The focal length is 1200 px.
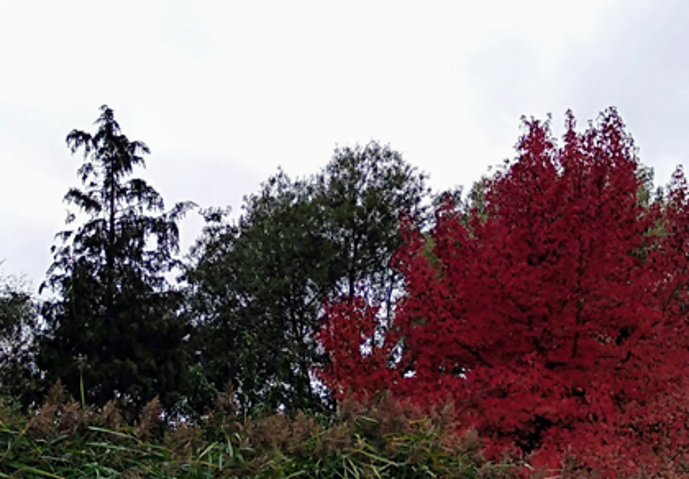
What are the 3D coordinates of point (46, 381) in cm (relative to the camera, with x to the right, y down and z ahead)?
(-785, 375, 3217)

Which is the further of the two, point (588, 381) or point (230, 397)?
point (588, 381)

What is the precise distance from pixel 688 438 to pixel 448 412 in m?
5.07

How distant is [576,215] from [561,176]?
0.77m

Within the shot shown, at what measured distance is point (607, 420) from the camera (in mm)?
11550

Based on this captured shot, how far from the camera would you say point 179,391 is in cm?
3367

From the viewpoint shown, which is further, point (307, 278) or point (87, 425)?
point (307, 278)

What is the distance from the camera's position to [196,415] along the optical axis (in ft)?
30.3

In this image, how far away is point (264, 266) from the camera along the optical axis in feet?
127

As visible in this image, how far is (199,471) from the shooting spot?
6.43 m

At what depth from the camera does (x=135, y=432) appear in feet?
22.2

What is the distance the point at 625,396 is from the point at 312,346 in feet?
84.9

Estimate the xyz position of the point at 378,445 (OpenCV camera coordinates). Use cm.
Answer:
(20, 123, 720)

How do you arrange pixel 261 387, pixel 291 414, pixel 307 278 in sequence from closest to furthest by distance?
1. pixel 291 414
2. pixel 261 387
3. pixel 307 278

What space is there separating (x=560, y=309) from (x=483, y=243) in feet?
3.97

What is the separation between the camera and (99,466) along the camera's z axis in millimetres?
6313

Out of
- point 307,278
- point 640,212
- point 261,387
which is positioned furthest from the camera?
point 307,278

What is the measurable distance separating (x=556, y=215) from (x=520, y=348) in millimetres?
1480

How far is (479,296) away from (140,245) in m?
25.2

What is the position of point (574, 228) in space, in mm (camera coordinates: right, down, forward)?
(2390, -108, 12388)

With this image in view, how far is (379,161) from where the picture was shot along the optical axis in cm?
4169

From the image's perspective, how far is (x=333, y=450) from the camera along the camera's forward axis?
6948 millimetres
